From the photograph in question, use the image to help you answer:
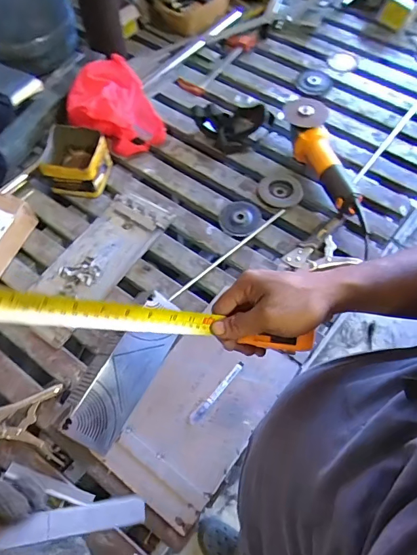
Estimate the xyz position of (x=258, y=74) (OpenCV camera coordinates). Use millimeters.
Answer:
(127, -523, 1091)

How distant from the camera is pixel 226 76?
1097mm

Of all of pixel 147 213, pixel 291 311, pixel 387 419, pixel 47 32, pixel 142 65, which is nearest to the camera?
pixel 387 419

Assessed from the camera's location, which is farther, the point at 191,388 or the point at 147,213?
the point at 147,213

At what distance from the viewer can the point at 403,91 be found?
3.285 feet

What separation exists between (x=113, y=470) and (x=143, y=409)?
104 millimetres

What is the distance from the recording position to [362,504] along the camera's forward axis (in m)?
0.33

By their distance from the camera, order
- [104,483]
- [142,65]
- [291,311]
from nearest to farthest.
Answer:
[291,311] → [104,483] → [142,65]

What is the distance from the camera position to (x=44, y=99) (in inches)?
38.85

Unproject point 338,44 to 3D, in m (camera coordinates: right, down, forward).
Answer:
(0.332, -0.597, 1.087)

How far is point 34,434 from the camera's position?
27.05 inches

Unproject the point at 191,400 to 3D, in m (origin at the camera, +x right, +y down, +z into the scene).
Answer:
(-0.030, 0.211, 0.708)

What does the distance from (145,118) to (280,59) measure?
397 mm

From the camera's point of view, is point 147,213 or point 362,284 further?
point 147,213

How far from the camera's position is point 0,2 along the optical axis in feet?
2.99

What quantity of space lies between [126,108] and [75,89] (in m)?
0.12

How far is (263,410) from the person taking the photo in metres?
0.70

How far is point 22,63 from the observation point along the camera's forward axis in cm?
108.3

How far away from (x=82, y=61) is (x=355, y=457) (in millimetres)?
1053

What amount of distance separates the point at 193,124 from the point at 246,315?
27.94 inches

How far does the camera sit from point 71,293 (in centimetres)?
80.3

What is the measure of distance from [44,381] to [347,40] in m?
1.08

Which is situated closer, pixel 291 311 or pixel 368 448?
pixel 368 448
